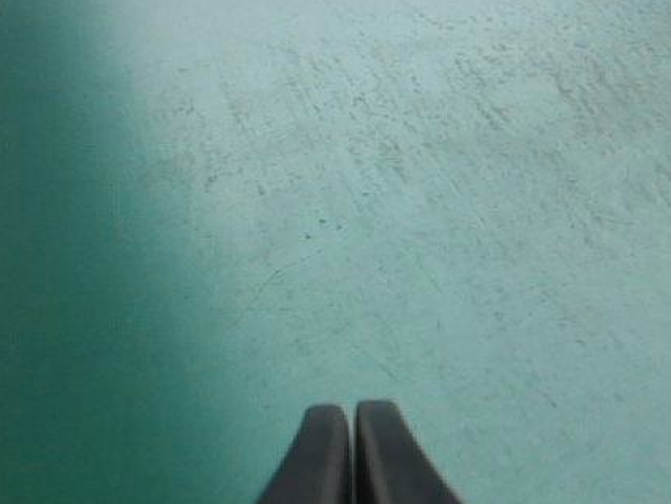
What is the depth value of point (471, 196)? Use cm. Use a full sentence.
In this image, the depth of point (471, 196) is roughly 40.6 cm.

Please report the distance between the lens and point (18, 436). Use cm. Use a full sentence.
From the lens, point (18, 436) is about 33.3 cm away.

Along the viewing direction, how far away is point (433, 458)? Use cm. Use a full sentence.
Relative to the camera, point (433, 458) sits at a depth of 30.1 cm.

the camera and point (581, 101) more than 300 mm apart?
Yep.

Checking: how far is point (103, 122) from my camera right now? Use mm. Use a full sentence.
Point (103, 122) is at a depth of 501 mm.

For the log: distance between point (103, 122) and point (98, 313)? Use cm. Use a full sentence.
distance from point (103, 122) to point (98, 313) is roughly 17.0 cm

